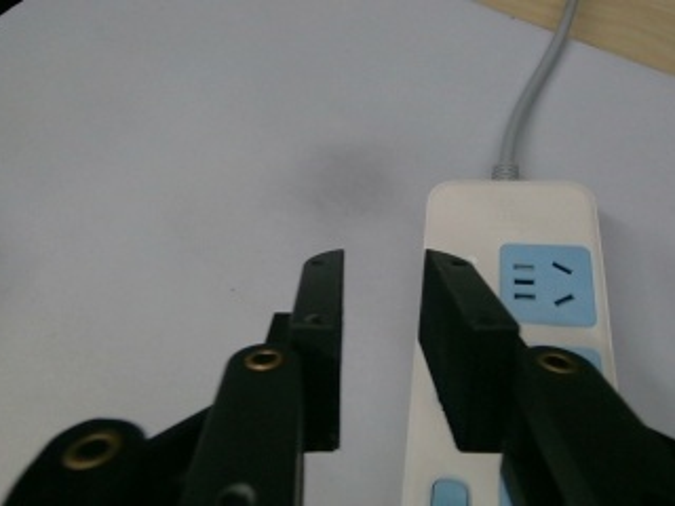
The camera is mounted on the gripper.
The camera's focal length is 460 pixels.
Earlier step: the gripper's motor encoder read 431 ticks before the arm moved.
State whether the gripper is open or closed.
The gripper is open, with a gap between its two fingers.
What's the distance from my viewpoint to the spot at (x=123, y=76) (mm)? Spell it out.
Three hundred forty-nine millimetres.
distance camera the spot at (x=283, y=201)
Answer in mm. Spell it out.
Two hundred fifty-nine millimetres.
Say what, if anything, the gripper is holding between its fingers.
The gripper isn't holding anything between its fingers.
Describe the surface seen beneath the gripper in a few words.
A plain, light grey-white surface.
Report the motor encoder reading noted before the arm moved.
The encoder reading was 431 ticks.
In this picture, how far from the camera is the power strip at (x=547, y=218) (mm)? Spell it out.
One hundred ninety-three millimetres.
